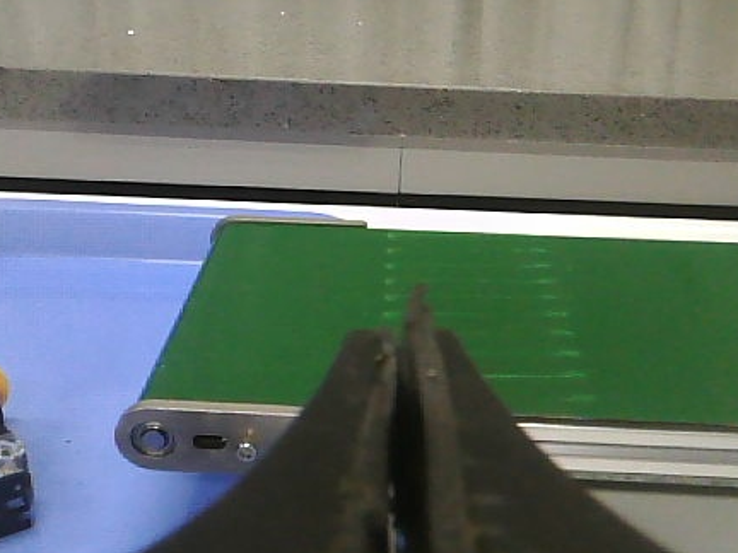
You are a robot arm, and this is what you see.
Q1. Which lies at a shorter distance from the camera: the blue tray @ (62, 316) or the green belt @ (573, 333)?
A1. the green belt

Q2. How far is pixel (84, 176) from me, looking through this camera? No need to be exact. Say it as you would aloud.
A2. sixty-three centimetres

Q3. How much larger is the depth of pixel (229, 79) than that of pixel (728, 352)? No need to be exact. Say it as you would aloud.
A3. twenty-three centimetres

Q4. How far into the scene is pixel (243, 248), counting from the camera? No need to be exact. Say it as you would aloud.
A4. forty-two centimetres

